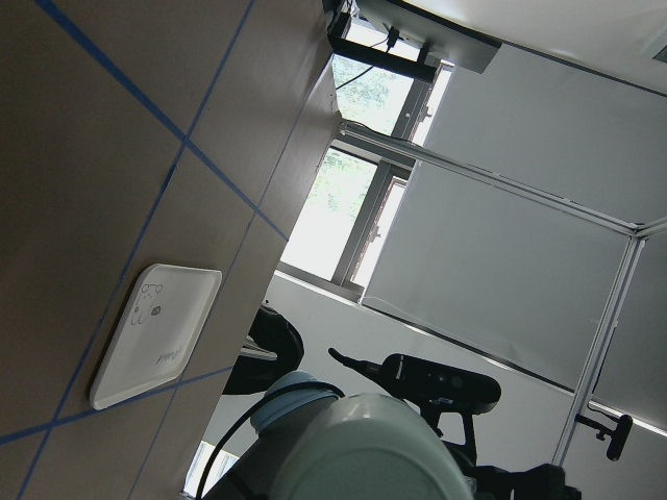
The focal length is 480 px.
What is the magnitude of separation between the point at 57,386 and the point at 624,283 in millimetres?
1341

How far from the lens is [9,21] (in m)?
0.34

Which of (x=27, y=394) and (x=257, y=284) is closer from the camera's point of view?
(x=27, y=394)

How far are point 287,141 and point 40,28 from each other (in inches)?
26.92

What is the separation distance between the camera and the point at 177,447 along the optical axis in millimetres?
1160

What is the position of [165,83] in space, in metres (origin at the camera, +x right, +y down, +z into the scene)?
(-0.190, -0.190, 0.546)

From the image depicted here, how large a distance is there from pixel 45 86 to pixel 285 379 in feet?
1.08

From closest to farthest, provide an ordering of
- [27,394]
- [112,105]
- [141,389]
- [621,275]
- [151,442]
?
1. [112,105]
2. [27,394]
3. [141,389]
4. [151,442]
5. [621,275]

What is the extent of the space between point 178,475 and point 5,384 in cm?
90.6

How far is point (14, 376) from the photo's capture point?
19.71 inches

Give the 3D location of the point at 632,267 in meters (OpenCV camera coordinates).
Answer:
(0.816, 0.041, 1.319)

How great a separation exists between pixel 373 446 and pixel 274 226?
106.9 cm

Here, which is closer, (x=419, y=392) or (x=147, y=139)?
(x=419, y=392)

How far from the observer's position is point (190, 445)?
125.8cm

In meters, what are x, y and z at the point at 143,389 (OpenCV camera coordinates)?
(-0.321, 0.232, 0.817)

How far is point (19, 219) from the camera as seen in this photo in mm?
425

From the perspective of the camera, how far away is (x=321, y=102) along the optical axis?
1.16m

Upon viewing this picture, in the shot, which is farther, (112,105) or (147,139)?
(147,139)

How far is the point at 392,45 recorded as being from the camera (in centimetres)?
122.9

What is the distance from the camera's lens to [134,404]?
823 millimetres

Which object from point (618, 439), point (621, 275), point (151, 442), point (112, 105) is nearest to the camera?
point (112, 105)

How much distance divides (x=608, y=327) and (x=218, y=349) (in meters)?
1.02

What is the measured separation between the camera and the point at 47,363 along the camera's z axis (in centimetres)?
54.6
